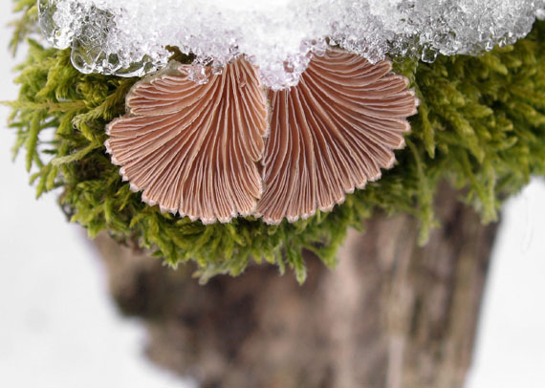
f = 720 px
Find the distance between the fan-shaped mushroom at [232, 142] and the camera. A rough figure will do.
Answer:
It's roughly 7 cm from the lens.
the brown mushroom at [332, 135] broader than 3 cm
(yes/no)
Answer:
no
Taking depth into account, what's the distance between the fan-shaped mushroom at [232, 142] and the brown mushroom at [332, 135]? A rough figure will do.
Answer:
Straight line: 1 cm.
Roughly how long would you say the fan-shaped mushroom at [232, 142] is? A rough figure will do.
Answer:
3 cm.
